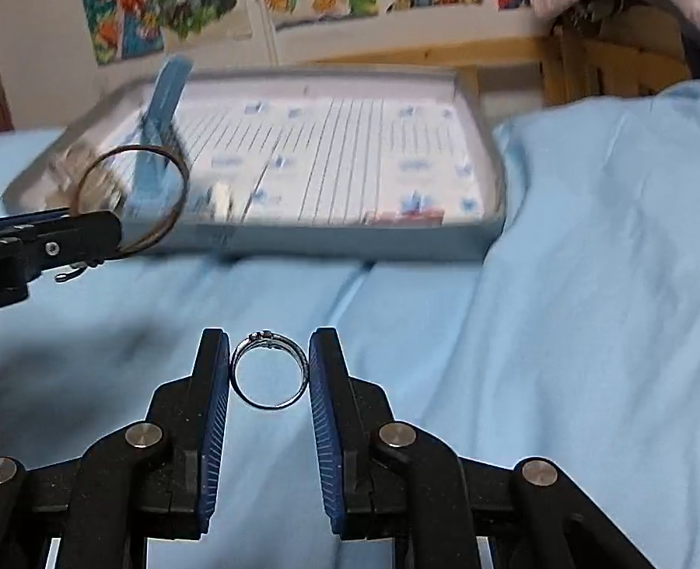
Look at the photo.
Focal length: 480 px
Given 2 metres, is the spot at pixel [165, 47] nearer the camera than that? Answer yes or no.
yes
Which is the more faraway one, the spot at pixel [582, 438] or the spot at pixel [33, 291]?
the spot at pixel [33, 291]
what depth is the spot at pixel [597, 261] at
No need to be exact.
0.21 metres
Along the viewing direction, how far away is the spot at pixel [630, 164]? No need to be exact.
0.26 metres
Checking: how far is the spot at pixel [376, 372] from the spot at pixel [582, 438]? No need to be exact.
0.09 metres
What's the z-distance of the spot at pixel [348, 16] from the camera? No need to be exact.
0.97 metres
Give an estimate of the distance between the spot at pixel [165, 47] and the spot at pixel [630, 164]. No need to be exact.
1.18 metres
